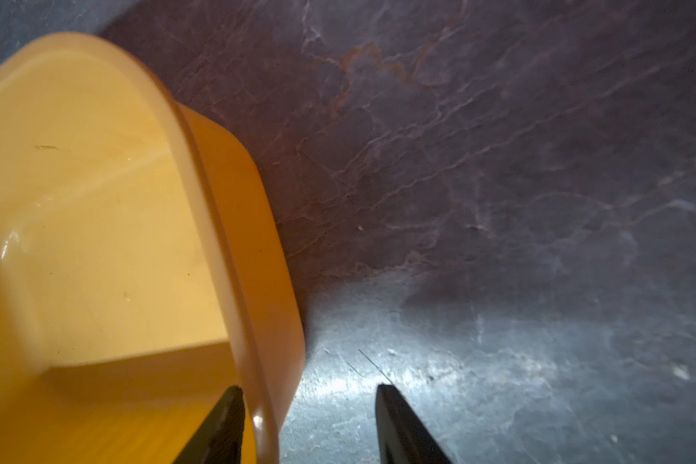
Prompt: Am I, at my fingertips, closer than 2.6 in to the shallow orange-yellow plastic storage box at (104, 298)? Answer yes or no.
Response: No

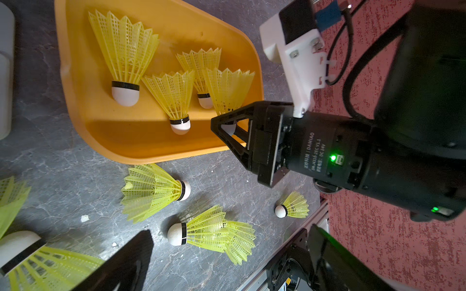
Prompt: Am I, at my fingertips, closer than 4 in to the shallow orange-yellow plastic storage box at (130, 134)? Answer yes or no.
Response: No

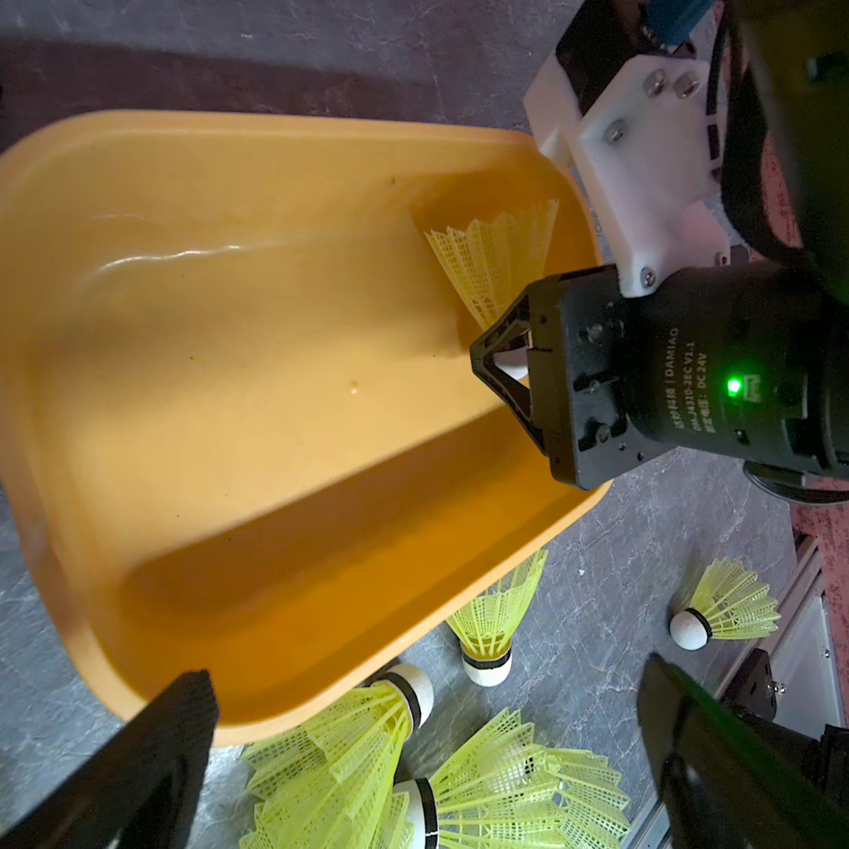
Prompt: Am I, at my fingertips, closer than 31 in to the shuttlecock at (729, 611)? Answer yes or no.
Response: Yes

